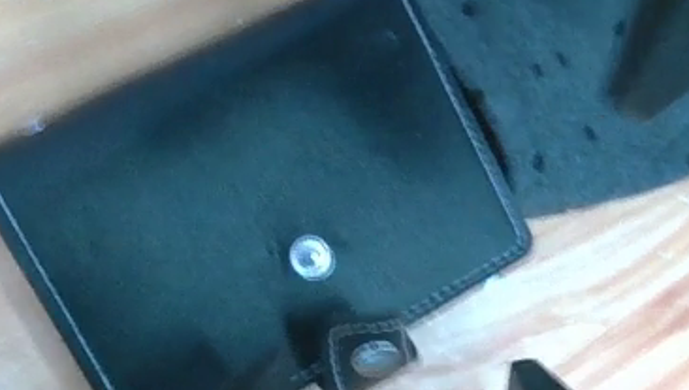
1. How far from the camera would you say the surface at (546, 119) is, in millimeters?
Approx. 199 mm.
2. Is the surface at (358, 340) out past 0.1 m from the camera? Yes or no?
Yes.
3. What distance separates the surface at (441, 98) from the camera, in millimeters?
Approx. 192 mm.
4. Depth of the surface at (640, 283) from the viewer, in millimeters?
Approx. 231 mm.
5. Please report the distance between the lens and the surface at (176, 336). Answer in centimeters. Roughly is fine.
Approx. 17 cm.
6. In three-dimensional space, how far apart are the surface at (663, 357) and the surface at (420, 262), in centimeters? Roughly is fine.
Approx. 9 cm.
